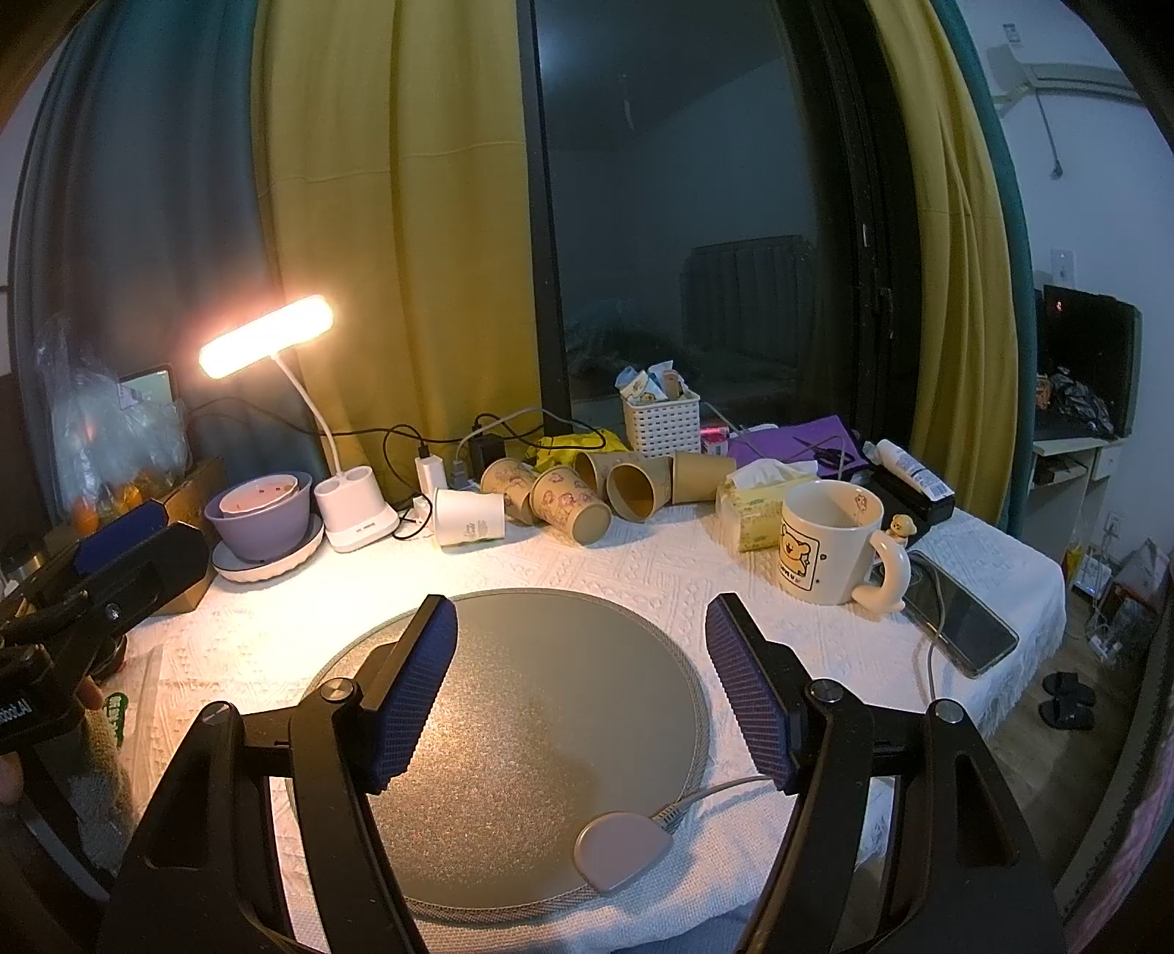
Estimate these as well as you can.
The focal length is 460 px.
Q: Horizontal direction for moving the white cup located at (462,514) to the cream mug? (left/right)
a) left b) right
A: b)
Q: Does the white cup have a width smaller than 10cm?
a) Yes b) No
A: a)
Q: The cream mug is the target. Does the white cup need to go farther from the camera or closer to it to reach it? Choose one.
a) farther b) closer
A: b)
